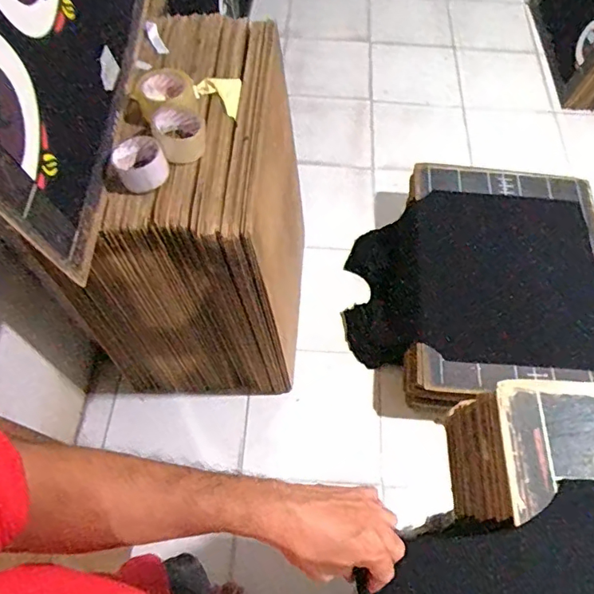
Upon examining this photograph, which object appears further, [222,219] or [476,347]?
[476,347]

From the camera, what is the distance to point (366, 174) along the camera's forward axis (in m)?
2.020

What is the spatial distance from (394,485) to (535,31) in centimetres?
228.0

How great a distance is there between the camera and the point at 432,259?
66.17 inches

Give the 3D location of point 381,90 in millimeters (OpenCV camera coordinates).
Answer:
(389, -946, 2306)

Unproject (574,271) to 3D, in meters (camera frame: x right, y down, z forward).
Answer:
(0.865, -0.079, 1.537)

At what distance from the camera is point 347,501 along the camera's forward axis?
45.0cm

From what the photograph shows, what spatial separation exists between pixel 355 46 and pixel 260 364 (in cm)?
181.8

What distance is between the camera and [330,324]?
1640 millimetres

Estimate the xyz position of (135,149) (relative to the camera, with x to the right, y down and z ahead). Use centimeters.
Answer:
(-27.7, -25.4, 87.4)

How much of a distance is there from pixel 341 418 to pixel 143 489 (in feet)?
3.784

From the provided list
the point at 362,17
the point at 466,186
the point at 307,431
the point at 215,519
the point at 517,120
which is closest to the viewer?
the point at 215,519

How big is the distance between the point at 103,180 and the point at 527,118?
79.45 inches

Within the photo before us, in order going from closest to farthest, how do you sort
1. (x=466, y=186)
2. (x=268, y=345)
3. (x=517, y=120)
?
(x=268, y=345) < (x=466, y=186) < (x=517, y=120)

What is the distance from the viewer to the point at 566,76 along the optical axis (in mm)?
2378

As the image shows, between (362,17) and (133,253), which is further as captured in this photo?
(362,17)

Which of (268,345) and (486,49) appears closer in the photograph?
(268,345)

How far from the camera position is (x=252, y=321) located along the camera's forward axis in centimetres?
117.1

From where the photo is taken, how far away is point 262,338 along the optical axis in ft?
4.131

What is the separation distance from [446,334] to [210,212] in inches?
38.80

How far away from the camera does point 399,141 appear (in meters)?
2.241

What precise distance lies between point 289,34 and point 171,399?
71.78 inches

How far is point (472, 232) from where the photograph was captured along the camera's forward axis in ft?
5.459
